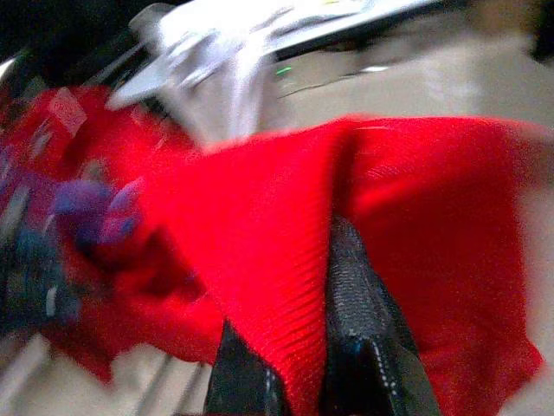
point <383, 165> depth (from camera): 93 mm
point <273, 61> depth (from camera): 685 mm
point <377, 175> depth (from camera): 92 mm
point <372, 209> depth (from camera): 93 mm
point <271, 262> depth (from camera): 61 mm
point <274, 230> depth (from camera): 65 mm
